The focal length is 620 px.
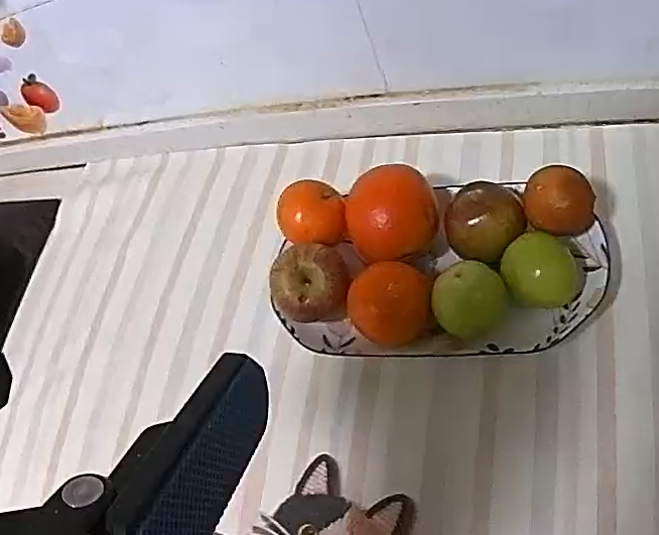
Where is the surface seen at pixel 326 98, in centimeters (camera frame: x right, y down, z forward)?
(-0.6, -16.8, 61.4)

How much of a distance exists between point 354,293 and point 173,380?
0.658ft

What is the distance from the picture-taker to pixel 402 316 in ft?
1.476

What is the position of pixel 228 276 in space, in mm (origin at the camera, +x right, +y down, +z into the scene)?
(-97, 10, 592)

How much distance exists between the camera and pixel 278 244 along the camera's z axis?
0.592m

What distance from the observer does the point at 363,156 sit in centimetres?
61.7

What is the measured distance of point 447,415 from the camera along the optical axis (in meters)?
0.447

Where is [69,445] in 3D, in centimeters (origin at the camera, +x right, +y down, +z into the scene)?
(-25.9, 17.3, 55.2)

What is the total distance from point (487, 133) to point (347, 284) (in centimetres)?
22.1

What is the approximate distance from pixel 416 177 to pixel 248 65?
0.227m

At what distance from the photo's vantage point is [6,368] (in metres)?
0.163

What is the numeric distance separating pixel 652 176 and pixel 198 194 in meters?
0.460

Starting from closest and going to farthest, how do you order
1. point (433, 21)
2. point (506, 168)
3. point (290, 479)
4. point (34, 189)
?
point (290, 479), point (433, 21), point (506, 168), point (34, 189)

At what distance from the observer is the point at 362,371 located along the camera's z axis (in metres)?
0.492

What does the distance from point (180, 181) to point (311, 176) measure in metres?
0.164

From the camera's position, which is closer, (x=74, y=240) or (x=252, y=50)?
(x=252, y=50)

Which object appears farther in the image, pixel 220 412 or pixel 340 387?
pixel 340 387

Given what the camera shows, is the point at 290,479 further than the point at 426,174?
No

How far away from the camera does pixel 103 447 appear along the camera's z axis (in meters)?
0.537

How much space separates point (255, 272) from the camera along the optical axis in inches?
22.94

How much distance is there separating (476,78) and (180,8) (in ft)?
0.955

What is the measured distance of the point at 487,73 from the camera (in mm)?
539

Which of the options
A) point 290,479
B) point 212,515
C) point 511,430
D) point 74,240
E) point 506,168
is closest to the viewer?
point 212,515
